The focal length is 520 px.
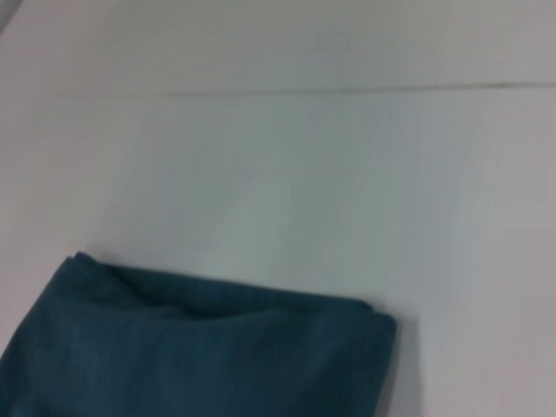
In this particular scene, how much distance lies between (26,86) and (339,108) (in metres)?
0.443

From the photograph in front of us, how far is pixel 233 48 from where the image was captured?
503 mm

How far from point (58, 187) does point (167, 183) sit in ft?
0.449

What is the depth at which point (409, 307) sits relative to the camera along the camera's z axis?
0.301m

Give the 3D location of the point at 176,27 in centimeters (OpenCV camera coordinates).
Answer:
(-11.4, -19.6, 56.8)

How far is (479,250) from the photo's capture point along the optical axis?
0.986 feet

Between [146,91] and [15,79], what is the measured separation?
25.4 cm

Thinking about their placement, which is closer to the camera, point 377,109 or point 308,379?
point 308,379

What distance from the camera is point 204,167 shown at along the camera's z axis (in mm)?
437

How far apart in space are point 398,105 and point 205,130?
17.1cm

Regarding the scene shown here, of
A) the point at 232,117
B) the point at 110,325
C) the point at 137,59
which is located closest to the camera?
the point at 110,325

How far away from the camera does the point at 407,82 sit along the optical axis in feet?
1.272

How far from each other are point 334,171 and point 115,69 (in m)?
0.327

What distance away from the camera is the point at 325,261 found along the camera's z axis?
0.341m

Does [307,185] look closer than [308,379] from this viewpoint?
No

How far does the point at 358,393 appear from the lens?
0.916ft

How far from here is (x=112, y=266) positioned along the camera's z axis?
0.423 meters

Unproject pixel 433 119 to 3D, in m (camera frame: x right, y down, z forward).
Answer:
(0.102, -0.062, 0.360)

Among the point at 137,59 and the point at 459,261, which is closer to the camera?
the point at 459,261

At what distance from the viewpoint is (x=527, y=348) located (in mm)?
264

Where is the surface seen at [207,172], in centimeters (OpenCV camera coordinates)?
(-6.2, -3.1, 43.3)

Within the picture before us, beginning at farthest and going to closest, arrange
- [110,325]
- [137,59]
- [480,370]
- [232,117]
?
1. [137,59]
2. [232,117]
3. [110,325]
4. [480,370]

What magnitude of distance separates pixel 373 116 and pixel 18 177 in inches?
15.15
